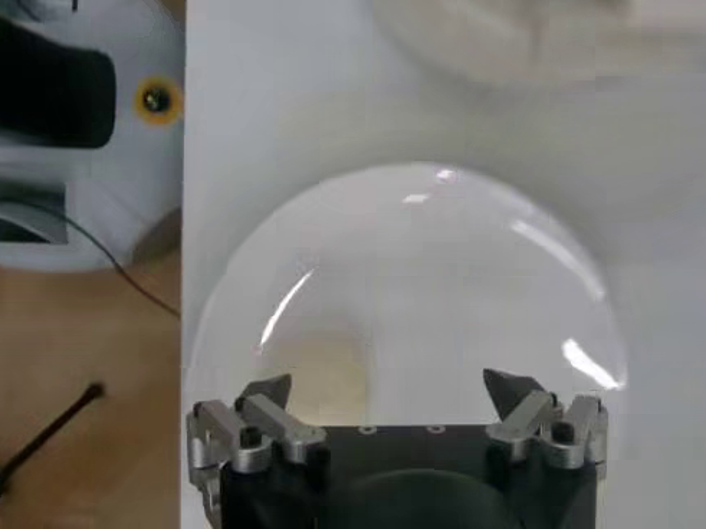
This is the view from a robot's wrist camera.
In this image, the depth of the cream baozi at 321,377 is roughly 34.7 cm.
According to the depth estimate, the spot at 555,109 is 36.6 cm from the camera.
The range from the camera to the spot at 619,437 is 35.0 cm.
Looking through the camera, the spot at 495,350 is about 35.4 cm away.
